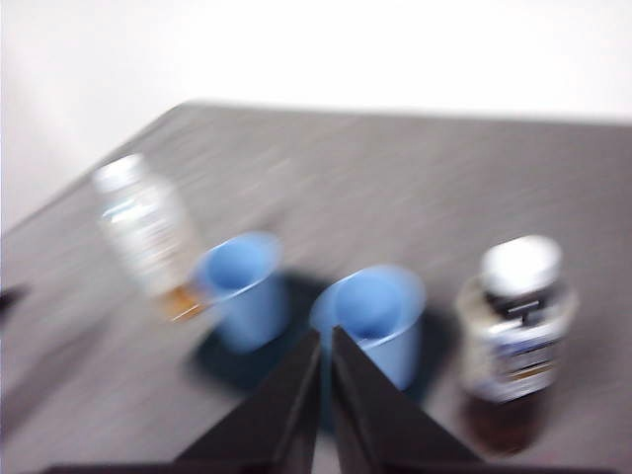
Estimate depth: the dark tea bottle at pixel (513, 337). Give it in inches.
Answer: 10.9 inches
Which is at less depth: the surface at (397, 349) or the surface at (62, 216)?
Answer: The surface at (397, 349)
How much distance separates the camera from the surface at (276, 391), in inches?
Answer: 3.4 inches
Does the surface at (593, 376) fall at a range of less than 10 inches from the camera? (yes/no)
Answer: No
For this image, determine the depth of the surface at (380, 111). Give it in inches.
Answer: 33.1 inches
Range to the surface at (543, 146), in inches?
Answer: 26.1 inches
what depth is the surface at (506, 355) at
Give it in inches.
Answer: 11.4 inches
